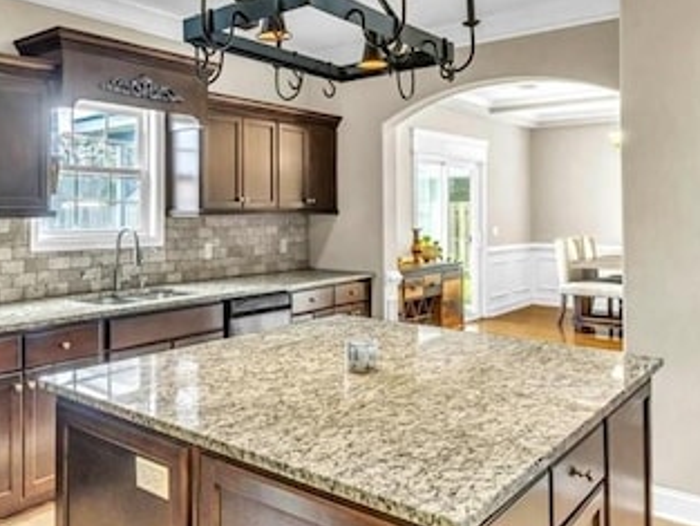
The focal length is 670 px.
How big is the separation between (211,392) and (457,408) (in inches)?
25.8

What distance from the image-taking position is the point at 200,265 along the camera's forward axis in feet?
15.6

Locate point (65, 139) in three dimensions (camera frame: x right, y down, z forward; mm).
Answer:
(-1741, -751, 3808)

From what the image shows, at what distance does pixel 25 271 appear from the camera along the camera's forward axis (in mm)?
3494

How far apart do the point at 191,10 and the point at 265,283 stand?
77.4 inches

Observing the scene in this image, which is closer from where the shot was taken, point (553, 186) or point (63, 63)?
point (63, 63)

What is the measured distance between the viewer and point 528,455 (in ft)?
5.04

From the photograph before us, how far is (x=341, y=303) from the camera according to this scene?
527 cm

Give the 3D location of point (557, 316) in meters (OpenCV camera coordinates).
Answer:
(2.58, 0.64, 9.40)

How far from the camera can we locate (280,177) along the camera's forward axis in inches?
202

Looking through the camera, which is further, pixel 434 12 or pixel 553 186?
pixel 553 186

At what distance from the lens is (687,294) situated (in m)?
3.49

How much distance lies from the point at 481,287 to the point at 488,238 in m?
0.66

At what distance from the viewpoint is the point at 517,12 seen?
15.1 feet

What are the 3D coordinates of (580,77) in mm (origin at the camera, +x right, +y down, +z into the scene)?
(1419, -1196, 4489)

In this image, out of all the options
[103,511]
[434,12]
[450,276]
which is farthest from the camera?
[450,276]

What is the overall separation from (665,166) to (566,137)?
703 centimetres

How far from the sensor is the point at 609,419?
2.07 m

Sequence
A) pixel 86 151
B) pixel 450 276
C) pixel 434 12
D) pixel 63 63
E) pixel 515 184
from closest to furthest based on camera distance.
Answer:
1. pixel 63 63
2. pixel 86 151
3. pixel 434 12
4. pixel 450 276
5. pixel 515 184

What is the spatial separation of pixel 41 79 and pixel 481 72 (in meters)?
2.98

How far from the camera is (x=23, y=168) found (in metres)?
3.18

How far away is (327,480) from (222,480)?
33 centimetres

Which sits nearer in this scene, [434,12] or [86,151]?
[86,151]
